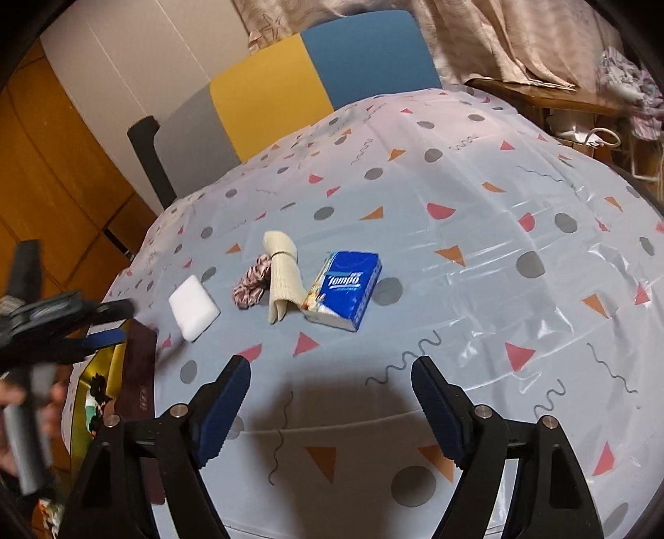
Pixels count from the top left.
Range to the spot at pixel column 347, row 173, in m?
Looking through the camera, the spot at pixel column 347, row 173 is about 0.388 m away.
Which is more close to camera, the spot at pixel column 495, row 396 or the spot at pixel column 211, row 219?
Looking at the spot at pixel column 495, row 396 and the spot at pixel column 211, row 219, what sits nearer the lens is the spot at pixel column 495, row 396.
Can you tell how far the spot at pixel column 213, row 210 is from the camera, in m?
From the lens, the spot at pixel column 213, row 210 is about 0.532 m away.
